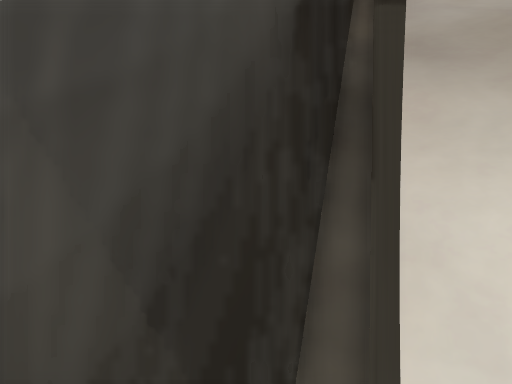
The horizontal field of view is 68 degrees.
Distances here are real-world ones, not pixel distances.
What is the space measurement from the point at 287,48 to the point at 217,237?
0.969 feet

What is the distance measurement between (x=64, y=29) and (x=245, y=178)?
0.199 m

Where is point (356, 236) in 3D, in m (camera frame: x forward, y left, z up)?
(0.739, -0.194, -0.086)

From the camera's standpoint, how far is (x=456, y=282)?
62.5 cm

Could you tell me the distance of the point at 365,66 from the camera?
1.337 metres

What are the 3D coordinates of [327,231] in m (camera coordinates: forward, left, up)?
(0.762, -0.143, -0.079)

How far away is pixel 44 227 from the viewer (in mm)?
121

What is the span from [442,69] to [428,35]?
0.319m

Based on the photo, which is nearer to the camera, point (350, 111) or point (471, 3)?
point (350, 111)

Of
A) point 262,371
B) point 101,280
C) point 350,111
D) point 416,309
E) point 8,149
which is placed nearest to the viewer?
point 8,149

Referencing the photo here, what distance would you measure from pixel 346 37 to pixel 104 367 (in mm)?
1557

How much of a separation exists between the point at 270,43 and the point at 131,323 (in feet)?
1.012

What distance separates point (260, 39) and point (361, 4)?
6.025 feet

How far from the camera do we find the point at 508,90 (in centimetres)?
105.1

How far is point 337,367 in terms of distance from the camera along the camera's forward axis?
0.553m

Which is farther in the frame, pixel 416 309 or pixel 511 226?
pixel 511 226

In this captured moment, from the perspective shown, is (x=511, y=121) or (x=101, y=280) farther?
(x=511, y=121)

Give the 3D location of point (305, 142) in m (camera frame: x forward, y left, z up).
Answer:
(0.598, -0.077, 0.077)

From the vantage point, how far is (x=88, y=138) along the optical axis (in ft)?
0.456

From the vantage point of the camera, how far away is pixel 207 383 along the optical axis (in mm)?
245

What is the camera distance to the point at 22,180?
0.371 ft

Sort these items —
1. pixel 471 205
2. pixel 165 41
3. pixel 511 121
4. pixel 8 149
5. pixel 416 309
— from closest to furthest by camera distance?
pixel 8 149 → pixel 165 41 → pixel 416 309 → pixel 471 205 → pixel 511 121

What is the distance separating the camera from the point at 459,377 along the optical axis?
0.514m
